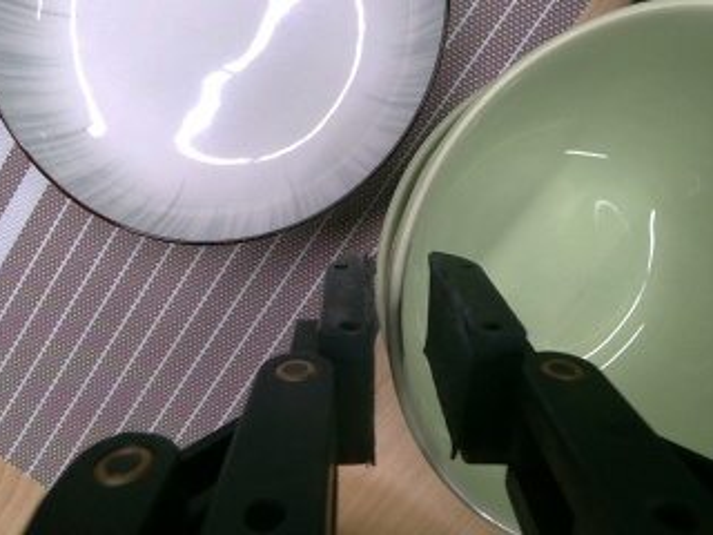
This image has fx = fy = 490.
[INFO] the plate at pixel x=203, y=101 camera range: 204 mm
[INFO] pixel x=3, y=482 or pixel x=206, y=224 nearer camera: Pixel x=206, y=224
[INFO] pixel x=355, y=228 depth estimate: 212 mm
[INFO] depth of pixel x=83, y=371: 227 mm
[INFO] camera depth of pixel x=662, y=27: 99 mm
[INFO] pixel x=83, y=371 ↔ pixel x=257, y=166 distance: 129 mm
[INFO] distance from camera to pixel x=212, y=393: 224 mm
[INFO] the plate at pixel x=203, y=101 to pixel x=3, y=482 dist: 212 mm
